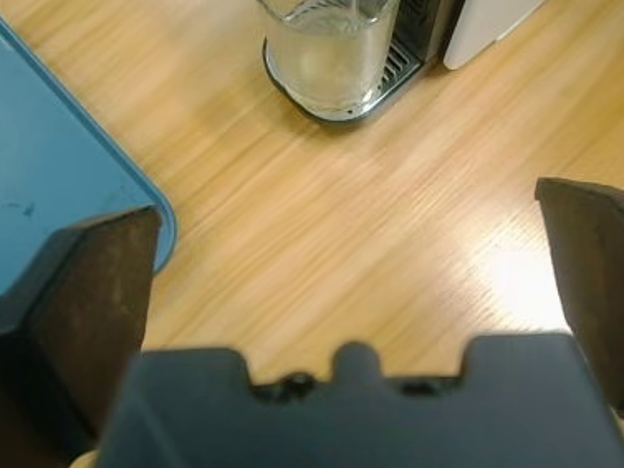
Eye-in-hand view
[INFO] depth margin point [154, 157] over the coffee at [330, 47] (centimeters): 8.6
[INFO] distance from point [219, 106] to the coffee at [330, 47] (centimeters): 11.5
[INFO] estimated depth of point [436, 83] (centimeters): 32.4
